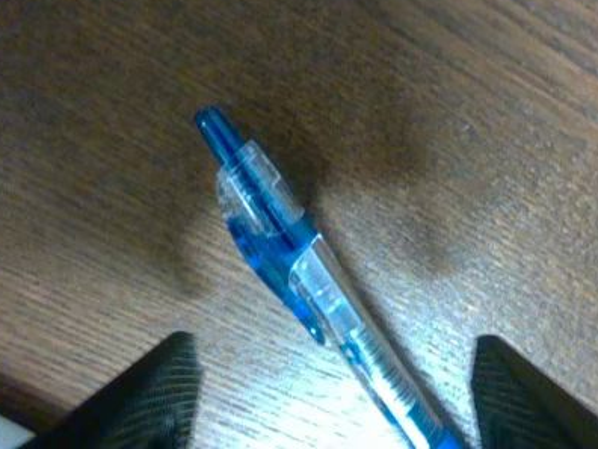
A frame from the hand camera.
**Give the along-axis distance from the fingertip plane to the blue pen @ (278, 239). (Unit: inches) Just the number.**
0.5

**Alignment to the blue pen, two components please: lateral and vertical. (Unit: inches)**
left by 0.5 / up by 0.7

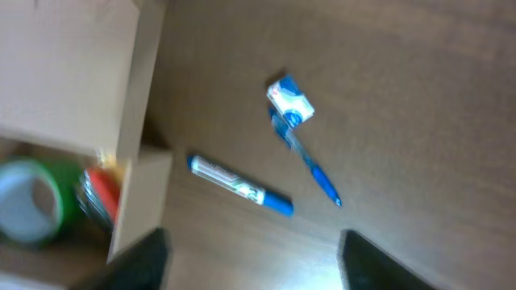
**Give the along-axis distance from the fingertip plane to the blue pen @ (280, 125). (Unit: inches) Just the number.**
8.6

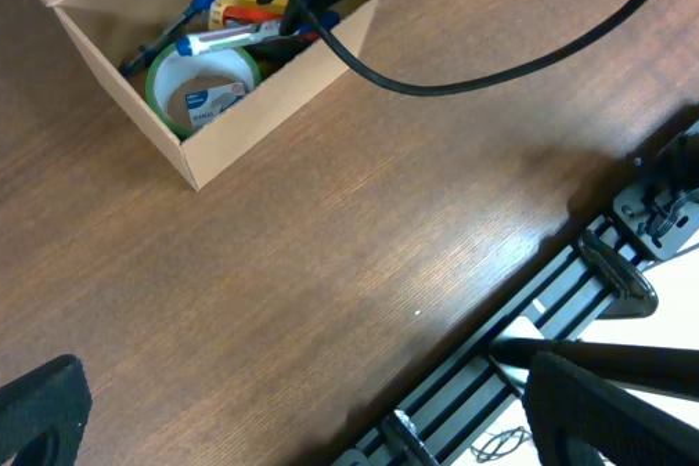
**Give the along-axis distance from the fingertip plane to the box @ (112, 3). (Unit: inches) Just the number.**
11.7

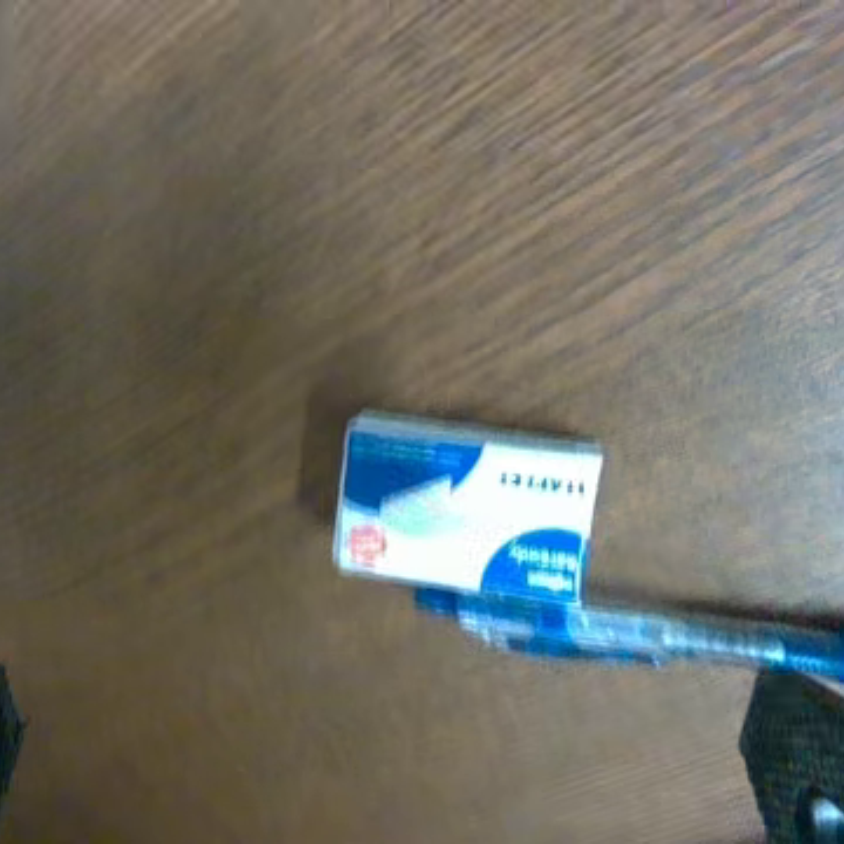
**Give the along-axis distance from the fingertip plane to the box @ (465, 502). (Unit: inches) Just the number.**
2.4

